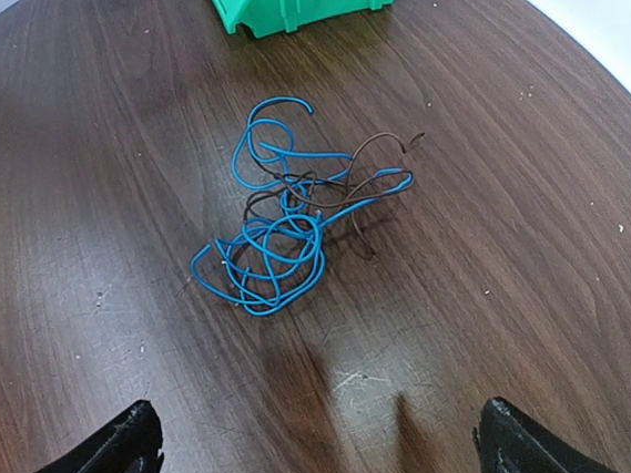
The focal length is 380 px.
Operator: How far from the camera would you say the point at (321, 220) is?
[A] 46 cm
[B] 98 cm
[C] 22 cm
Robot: [C] 22 cm
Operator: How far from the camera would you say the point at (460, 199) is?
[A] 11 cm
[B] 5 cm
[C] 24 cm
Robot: [C] 24 cm
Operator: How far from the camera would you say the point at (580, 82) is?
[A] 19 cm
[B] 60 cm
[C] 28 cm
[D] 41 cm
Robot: [C] 28 cm
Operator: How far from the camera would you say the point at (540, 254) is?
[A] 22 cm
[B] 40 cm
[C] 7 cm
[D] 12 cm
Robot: [A] 22 cm
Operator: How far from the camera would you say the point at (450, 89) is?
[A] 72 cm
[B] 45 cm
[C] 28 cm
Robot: [C] 28 cm
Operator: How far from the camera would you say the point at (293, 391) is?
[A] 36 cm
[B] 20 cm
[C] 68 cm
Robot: [B] 20 cm
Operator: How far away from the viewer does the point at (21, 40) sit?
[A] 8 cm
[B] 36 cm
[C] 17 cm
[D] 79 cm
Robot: [B] 36 cm
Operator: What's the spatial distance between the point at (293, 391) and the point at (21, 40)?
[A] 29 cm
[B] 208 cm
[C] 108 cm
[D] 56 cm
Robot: [D] 56 cm
